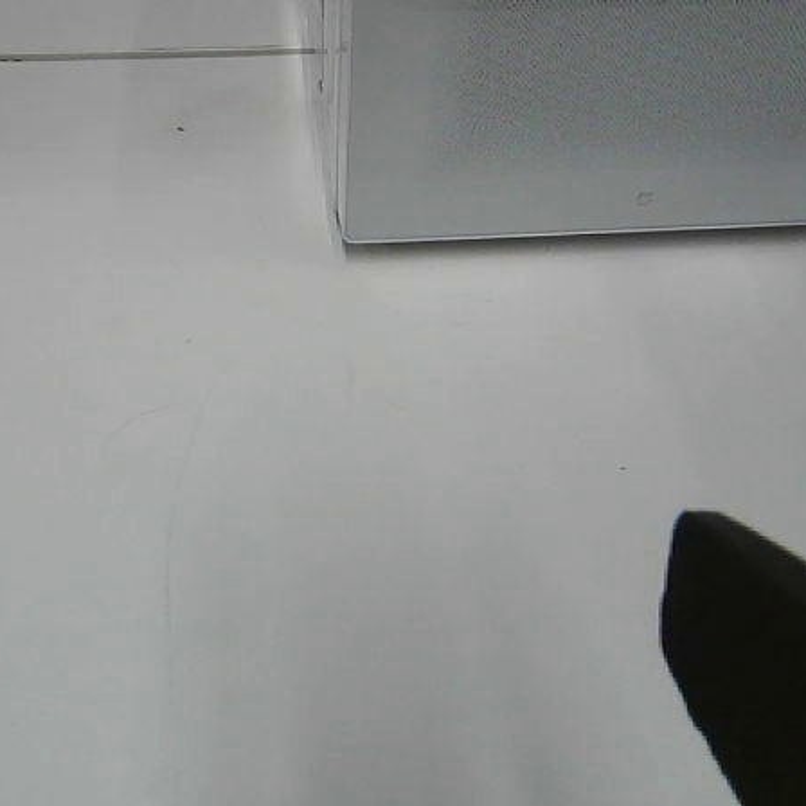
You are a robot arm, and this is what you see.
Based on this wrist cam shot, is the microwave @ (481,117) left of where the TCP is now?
no
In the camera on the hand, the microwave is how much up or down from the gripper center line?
up by 4 cm
